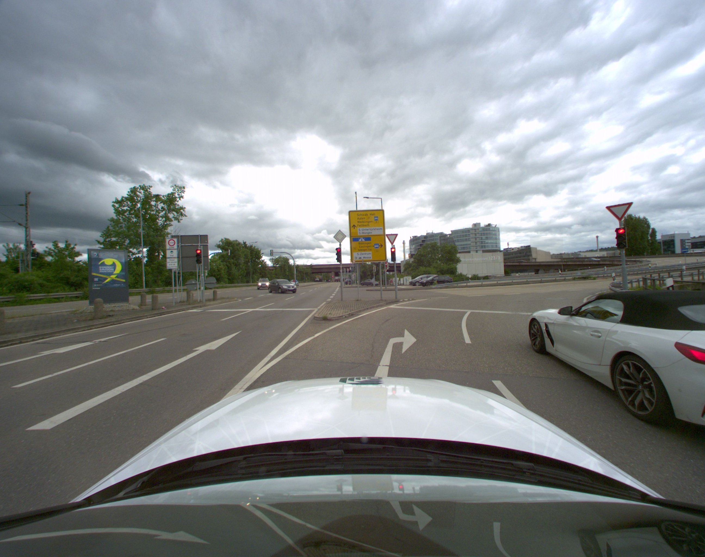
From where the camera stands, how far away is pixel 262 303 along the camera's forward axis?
16951 mm

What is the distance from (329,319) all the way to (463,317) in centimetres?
482

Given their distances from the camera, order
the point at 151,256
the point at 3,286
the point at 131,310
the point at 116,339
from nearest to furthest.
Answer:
1. the point at 116,339
2. the point at 131,310
3. the point at 3,286
4. the point at 151,256

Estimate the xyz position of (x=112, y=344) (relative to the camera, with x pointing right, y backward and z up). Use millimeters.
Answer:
(-6101, -6572, -1662)

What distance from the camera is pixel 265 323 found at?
9163mm

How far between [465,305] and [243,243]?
2505 inches

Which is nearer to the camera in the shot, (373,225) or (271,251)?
(373,225)

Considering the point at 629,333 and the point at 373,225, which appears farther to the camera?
the point at 373,225

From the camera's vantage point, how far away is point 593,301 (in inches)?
152

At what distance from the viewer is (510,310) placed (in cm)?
1098

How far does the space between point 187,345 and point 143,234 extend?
33.5 metres

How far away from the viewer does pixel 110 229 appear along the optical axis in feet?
92.4

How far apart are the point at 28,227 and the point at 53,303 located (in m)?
11.6

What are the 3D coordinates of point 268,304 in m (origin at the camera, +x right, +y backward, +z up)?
(-5.20, -15.50, -1.62)

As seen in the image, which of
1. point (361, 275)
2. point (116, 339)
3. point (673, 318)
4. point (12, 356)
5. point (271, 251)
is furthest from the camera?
point (361, 275)

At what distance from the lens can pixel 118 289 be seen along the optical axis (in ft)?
42.6

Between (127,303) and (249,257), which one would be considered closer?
(127,303)

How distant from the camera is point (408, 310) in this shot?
38.4 feet

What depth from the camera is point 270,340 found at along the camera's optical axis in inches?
259

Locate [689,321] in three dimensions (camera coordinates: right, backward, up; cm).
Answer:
(331, -263, -44)

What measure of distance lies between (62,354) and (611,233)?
765 inches

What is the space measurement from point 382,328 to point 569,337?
15.0 ft

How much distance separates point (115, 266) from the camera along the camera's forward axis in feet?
42.5
